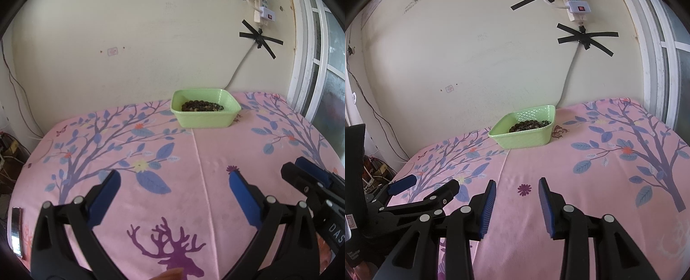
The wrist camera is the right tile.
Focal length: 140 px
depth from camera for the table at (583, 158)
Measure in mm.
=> Approximately 253 mm.
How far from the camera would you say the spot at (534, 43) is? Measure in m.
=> Approximately 0.354 m.
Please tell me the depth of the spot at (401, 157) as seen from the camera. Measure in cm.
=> Approximately 63.5 cm.
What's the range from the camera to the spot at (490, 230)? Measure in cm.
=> Approximately 18.1 cm.
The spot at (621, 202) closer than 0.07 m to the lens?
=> No.
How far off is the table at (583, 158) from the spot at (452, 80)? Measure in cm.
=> Approximately 48.7 cm.
